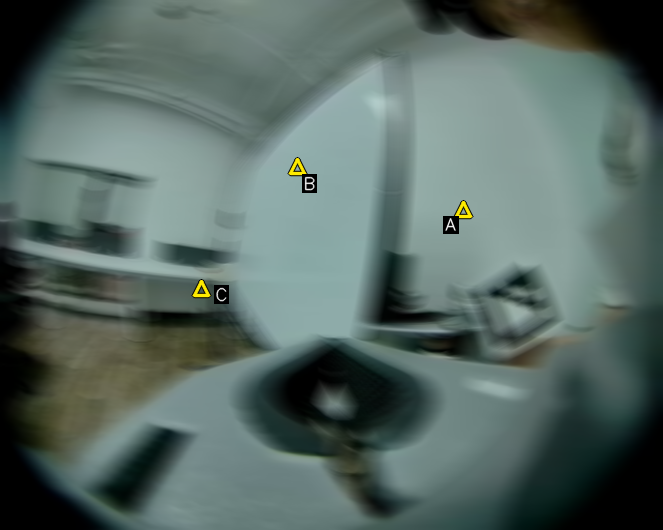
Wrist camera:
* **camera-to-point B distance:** 17.2 in.
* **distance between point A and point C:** 108.2 in.
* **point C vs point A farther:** Point C.
